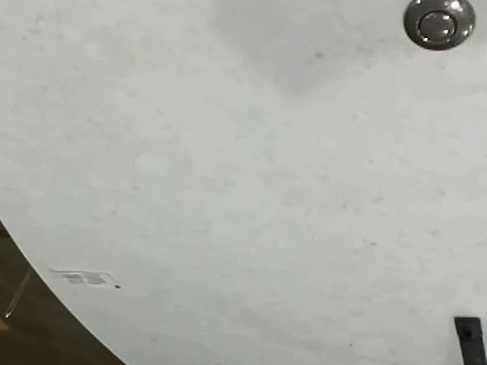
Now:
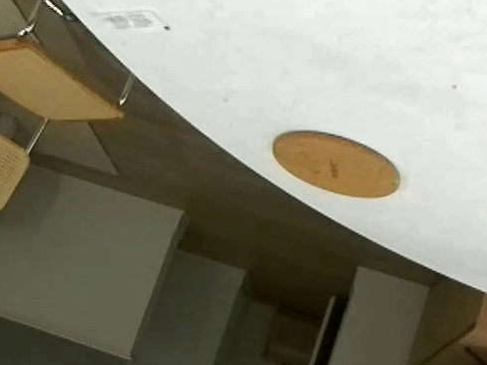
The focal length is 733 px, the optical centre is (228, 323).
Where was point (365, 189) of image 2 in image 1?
out of view
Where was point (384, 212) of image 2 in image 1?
out of view
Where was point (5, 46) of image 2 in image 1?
out of view
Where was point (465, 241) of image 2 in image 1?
out of view
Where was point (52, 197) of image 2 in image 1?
out of view
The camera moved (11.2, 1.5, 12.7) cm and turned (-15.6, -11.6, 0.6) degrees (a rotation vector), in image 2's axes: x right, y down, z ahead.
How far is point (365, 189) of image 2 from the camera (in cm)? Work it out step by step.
Same point in image 1: out of view, so can't triangulate
Estimated depth ~ 103.0 cm
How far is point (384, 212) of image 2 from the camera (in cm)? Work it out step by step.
Same point in image 1: out of view, so can't triangulate
Estimated depth ~ 110.4 cm
